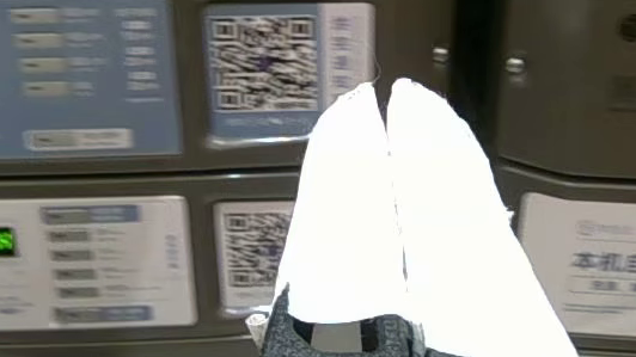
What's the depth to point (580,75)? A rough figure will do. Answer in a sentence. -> It's about 18 in away.
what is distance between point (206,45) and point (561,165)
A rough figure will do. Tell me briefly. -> Roughly 9 in.
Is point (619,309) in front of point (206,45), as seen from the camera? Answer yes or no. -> no
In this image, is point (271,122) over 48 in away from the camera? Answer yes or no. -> no
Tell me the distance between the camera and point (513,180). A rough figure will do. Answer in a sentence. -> I'd estimate 20 in.
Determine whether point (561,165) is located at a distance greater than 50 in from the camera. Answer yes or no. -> no
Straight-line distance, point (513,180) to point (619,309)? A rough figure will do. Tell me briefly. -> 5 in
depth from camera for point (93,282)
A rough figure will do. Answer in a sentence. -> I'd say 21 in.
